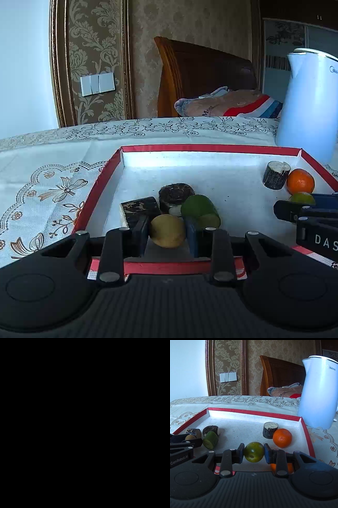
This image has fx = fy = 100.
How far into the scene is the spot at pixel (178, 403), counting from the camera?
51.7 centimeters
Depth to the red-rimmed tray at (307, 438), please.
18.9 centimeters
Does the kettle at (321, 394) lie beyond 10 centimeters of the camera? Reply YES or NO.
YES
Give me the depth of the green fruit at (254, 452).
12.3 centimeters
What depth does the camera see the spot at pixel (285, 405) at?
42.7 centimeters
